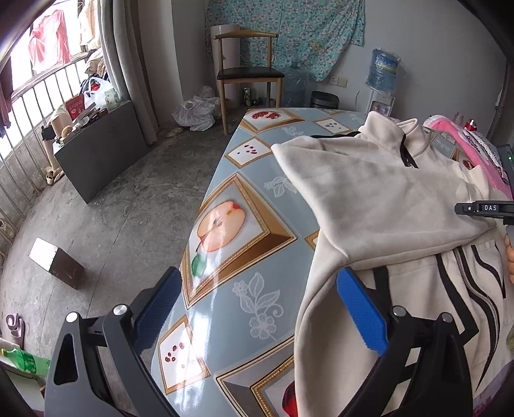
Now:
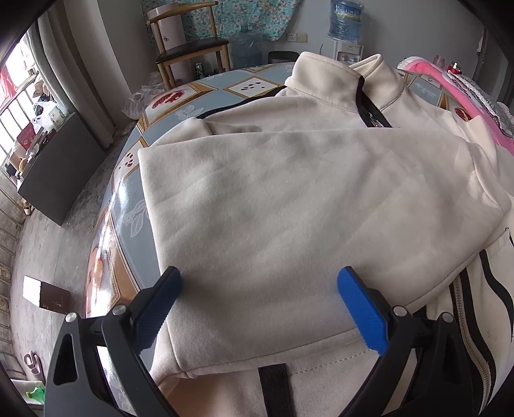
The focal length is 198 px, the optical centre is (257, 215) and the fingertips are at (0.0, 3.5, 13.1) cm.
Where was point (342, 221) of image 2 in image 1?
[398, 208]
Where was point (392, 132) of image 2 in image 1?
[420, 171]
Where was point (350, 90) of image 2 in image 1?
[398, 142]
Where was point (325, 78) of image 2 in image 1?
[385, 132]
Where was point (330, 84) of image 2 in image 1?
[387, 136]
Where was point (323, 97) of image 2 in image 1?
[382, 144]
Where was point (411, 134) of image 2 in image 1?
[431, 174]
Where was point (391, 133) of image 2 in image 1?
[420, 171]
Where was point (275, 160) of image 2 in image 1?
[363, 174]
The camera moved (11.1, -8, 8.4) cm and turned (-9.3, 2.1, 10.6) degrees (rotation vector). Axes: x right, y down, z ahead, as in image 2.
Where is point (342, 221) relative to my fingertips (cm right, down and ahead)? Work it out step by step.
Match in image 1: (398, 208)
Lens distortion: too large to triangulate
Estimated depth ≈ 12.6 cm
Right of the camera ≈ 5.8 cm
Down from the camera ≈ 0.4 cm
Offset = (right, down, depth) - fingertips = (5.8, 0.4, 12.6) - (0.0, 3.5, 13.1) = (5.8, -3.1, -0.5) cm
Between the fingers? no
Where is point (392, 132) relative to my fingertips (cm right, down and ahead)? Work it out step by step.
Match in image 1: (420, 171)
Lens distortion: too large to triangulate
Estimated depth ≈ 16.2 cm
Right of the camera ≈ 14.6 cm
Down from the camera ≈ -9.0 cm
Offset = (right, down, depth) - fingertips = (14.6, -9.0, 16.2) - (0.0, 3.5, 13.1) = (14.6, -12.5, 3.1) cm
Between the fingers? no
